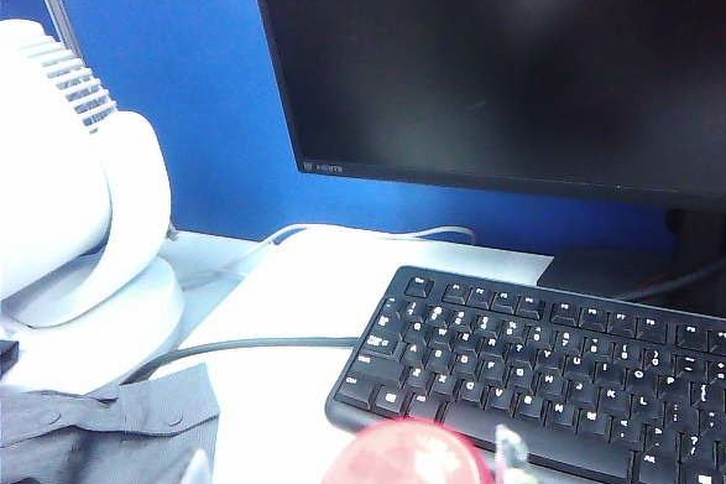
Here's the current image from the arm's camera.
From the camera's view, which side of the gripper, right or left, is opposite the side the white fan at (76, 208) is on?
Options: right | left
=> right
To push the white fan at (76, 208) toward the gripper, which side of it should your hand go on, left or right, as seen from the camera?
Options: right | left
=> left
